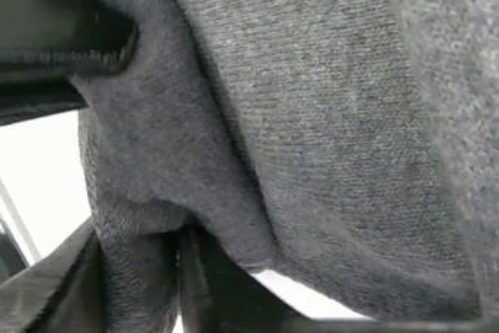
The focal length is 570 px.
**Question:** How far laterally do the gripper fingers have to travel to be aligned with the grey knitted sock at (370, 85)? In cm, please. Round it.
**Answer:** Right 4 centimetres

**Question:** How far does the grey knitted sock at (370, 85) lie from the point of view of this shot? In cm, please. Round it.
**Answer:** About 9 centimetres

